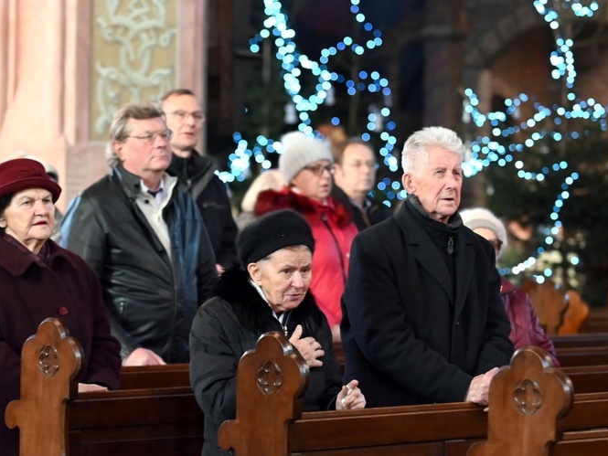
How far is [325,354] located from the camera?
20.1 ft

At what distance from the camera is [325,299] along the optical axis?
9319mm

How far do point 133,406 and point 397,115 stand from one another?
19773 mm

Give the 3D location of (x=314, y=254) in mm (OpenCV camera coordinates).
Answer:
(48, 117, 9318)

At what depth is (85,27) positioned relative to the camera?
38.1ft

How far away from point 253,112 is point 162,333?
1302 cm

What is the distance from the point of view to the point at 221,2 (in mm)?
19995

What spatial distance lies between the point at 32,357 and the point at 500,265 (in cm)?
1532

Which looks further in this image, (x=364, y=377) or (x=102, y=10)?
(x=102, y=10)

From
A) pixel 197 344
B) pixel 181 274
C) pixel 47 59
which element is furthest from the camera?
pixel 47 59

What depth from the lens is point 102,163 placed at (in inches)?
457

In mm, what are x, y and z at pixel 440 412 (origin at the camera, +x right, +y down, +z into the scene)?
(367, 498, 5713)

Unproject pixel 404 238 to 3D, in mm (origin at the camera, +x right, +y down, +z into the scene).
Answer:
(303, 33, 6374)

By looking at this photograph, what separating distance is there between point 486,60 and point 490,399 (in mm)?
20857

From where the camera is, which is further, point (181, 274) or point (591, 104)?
point (591, 104)

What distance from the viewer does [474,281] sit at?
641 cm

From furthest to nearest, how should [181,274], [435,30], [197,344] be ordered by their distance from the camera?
[435,30], [181,274], [197,344]

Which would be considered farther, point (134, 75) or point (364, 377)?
point (134, 75)

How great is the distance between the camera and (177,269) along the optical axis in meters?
8.01

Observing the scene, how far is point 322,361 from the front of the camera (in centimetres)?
609

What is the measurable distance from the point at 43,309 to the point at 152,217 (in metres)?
1.70

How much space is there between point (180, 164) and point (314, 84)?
44.0 ft

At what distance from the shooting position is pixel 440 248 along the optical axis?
6368mm
